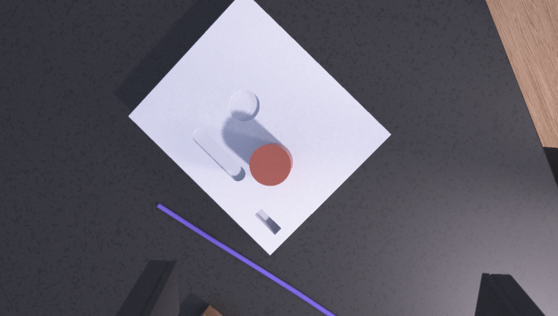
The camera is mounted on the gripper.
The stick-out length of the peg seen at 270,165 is 3.8 cm.
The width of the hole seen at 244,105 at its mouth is 2.8 cm.
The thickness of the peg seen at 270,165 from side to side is 3.4 cm.
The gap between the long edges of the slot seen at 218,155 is 1.4 cm.
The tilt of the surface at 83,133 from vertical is 90 deg.
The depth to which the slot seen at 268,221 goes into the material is 1.5 cm.
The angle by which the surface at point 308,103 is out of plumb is 90 deg.
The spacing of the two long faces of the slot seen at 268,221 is 0.9 cm.
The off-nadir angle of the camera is 6 deg.
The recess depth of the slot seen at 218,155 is 0.7 cm.
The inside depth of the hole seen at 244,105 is 0.4 cm.
